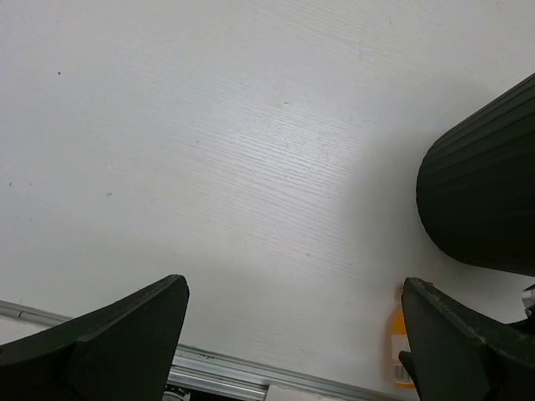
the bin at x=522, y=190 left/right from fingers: right: 16.3 cm
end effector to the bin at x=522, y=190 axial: 12.8 cm
